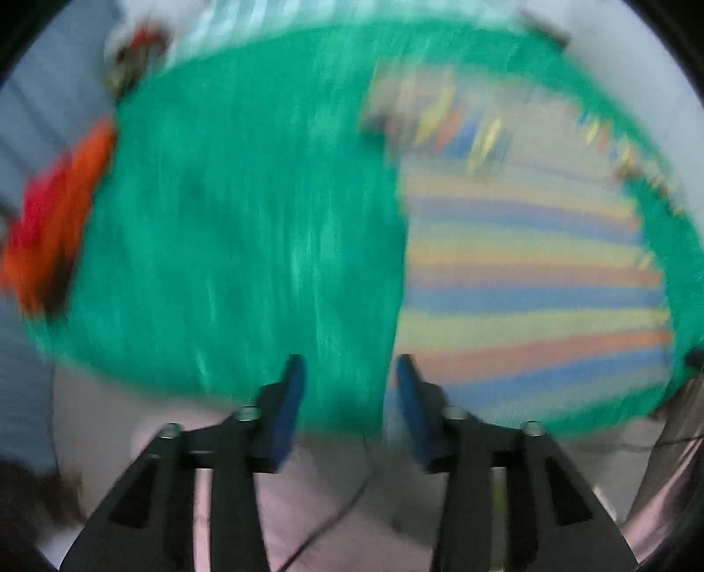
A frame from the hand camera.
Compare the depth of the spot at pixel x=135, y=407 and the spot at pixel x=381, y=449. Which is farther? the spot at pixel x=135, y=407
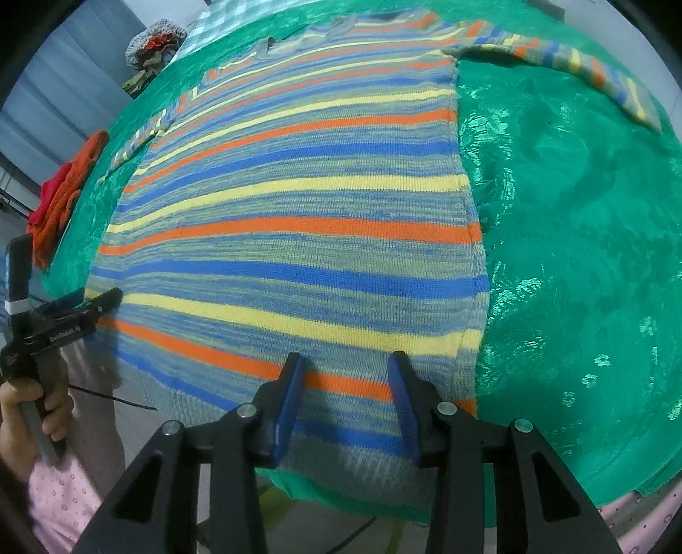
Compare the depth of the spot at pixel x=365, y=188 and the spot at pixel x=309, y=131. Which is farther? the spot at pixel x=309, y=131
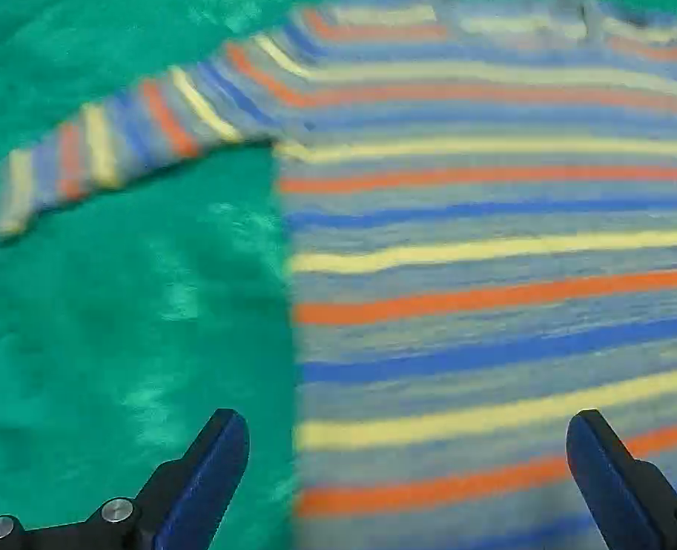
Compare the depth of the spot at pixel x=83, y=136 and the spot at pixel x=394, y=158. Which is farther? the spot at pixel x=83, y=136
